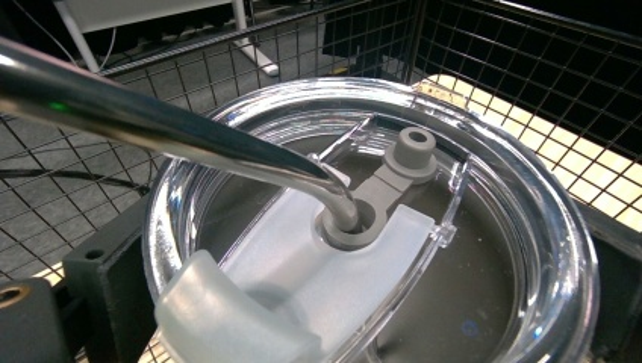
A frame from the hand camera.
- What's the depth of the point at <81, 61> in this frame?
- 166.4 cm
